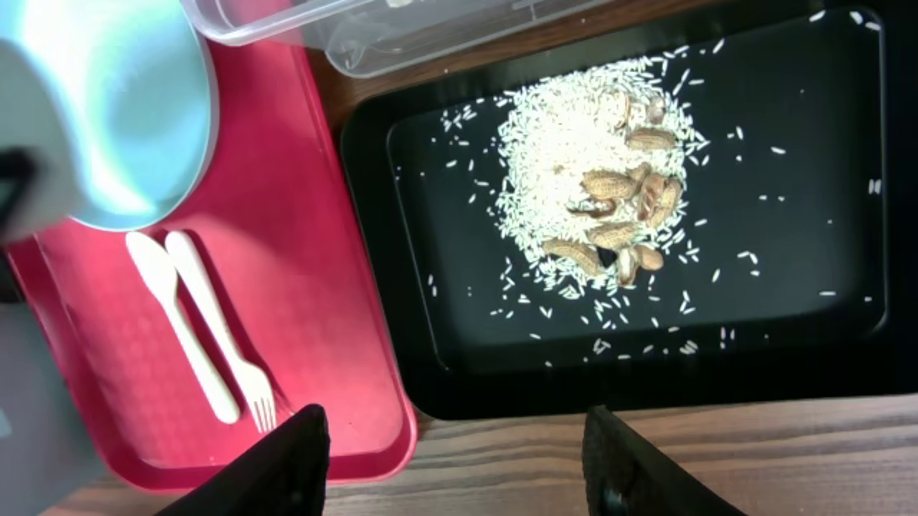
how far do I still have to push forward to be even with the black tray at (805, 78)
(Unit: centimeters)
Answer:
16.6 cm.
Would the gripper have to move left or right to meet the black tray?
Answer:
Right.
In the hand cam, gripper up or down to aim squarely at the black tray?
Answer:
Up.
